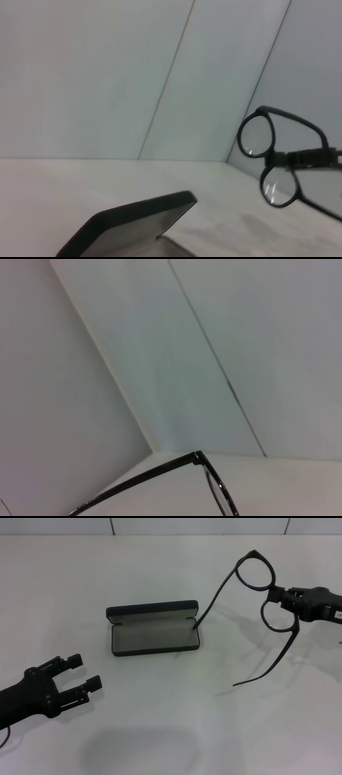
<question>distance from the case lid seen at (134, 218) to point (291, 33)? Give it in metres.</question>
<answer>0.812 metres.</answer>
<question>How much further from the camera does point (187, 58) appear to be than the case lid seen at (134, 218)? Give it in metres.</question>
<answer>0.425 metres.</answer>
<question>how much farther is point (188, 27) compared to point (32, 12)
Give it in metres.</question>
<answer>0.233 metres.</answer>
<question>Judging by depth only, is point (333, 244) nearer to the viewer than point (241, 44)? True or false?</question>
<answer>True.</answer>
<question>Is point (291, 33) or is point (22, 120) the farther one from the camera?</question>
<answer>Point (291, 33).</answer>
<question>What is the direct line distance between point (241, 44) and point (187, 58)? Give it in metres.</question>
<answer>0.201 metres.</answer>
<question>So how far is point (188, 27) from point (333, 244)? Give it in metres.</question>
<answer>0.502 metres.</answer>
<question>how far away is point (32, 12) from point (22, 120)
Give it in metres.</question>
<answer>0.149 metres.</answer>
